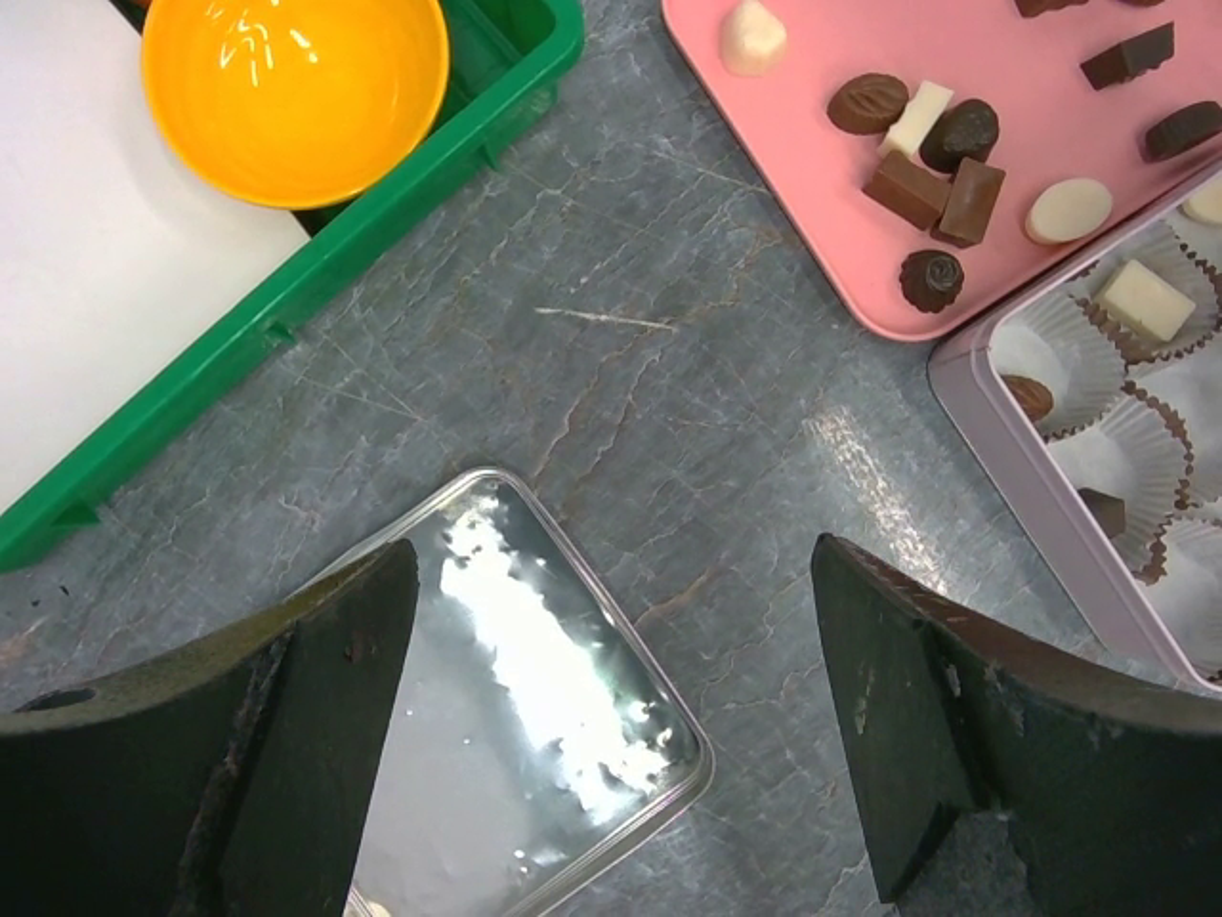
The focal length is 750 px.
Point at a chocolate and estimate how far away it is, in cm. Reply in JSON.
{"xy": [965, 132], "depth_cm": 34.0}
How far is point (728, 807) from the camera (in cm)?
35.2
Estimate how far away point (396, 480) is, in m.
0.355
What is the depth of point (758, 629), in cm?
35.4
